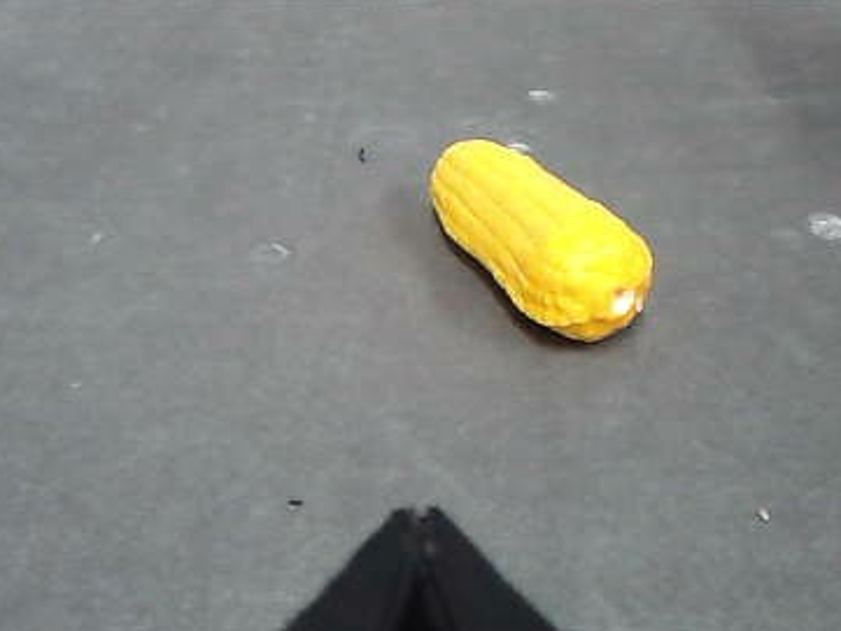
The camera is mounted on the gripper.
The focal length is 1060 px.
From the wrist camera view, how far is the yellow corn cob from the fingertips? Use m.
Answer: 0.255 m.
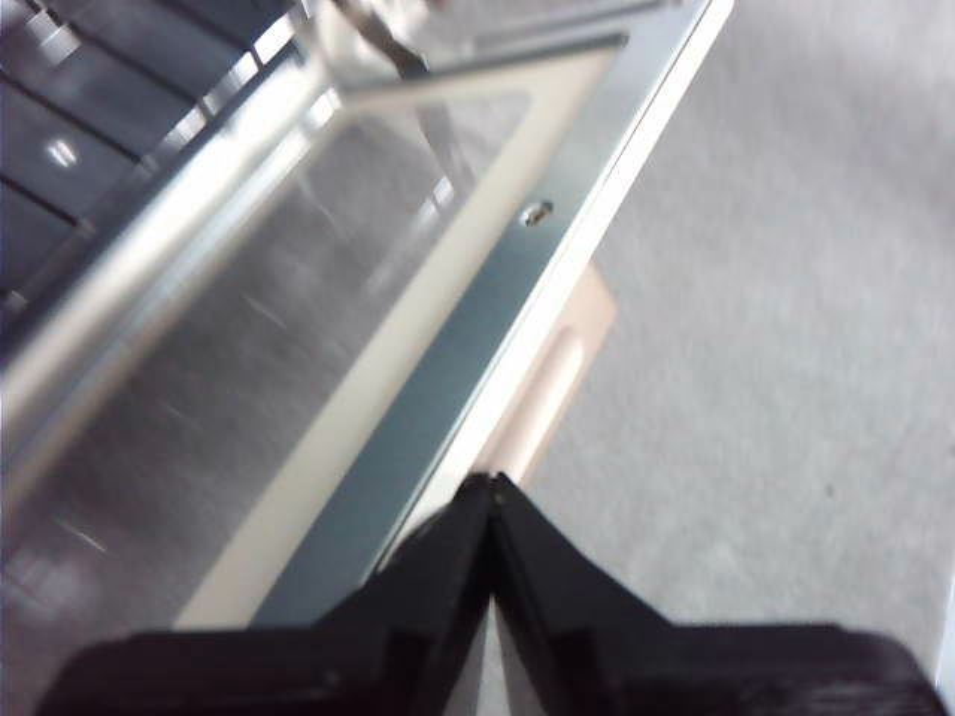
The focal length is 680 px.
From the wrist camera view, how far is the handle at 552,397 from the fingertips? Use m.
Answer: 0.038 m.
